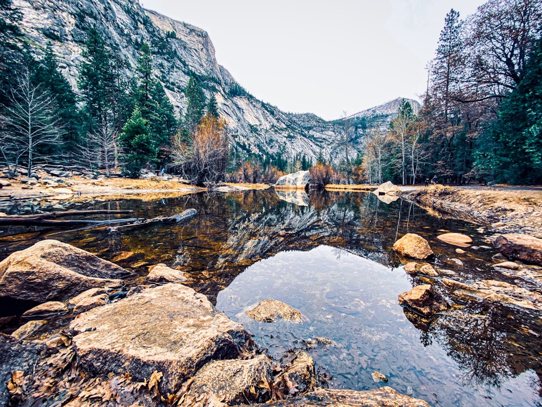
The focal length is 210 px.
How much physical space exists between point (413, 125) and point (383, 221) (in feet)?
109

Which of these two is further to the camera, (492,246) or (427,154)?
(427,154)

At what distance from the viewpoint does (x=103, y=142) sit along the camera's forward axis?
28047 millimetres

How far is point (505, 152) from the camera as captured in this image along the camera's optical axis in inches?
628

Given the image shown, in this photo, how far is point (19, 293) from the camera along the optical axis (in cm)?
337

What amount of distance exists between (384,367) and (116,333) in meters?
3.33

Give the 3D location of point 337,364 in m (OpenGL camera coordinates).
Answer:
(0.88, -2.13, -2.72)

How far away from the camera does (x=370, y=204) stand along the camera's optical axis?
64.4 feet

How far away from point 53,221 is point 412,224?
14833mm

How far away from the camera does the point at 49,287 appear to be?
3.57m

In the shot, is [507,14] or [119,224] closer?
[119,224]

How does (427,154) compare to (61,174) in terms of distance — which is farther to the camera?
(427,154)

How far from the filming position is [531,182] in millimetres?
15859

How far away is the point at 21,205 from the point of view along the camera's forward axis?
40.7 ft

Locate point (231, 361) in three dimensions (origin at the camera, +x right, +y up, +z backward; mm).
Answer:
(-415, -1642, -2150)

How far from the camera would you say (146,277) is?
14.8 feet

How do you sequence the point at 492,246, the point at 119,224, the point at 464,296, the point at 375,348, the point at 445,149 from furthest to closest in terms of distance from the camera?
the point at 445,149, the point at 119,224, the point at 492,246, the point at 464,296, the point at 375,348

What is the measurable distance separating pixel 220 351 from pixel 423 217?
14.3m

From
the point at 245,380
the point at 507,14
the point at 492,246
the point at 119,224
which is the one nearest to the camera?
the point at 245,380

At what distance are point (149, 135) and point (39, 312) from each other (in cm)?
3265

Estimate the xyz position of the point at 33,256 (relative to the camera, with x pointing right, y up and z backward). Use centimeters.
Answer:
(-434, -97, -376)

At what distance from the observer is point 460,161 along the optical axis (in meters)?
29.3

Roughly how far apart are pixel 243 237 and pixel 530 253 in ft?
28.5
